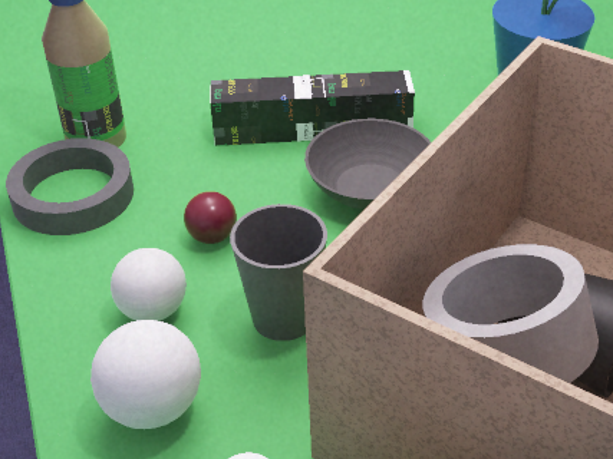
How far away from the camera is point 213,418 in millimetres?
684

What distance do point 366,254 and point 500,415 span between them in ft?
0.427

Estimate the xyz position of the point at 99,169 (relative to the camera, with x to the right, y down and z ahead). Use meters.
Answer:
(-0.184, -0.053, 0.894)

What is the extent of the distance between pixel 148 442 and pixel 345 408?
5.98 inches

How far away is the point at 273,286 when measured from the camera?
68.6 cm

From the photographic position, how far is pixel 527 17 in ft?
2.989

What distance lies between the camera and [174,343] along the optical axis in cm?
65.0

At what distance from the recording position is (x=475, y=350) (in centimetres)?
49.7

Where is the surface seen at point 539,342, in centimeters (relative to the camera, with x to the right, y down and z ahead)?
(13.4, 6.5, 56.5)

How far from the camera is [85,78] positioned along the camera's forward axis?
859 millimetres

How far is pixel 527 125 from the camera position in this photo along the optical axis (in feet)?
2.491

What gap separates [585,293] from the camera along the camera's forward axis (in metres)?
0.583
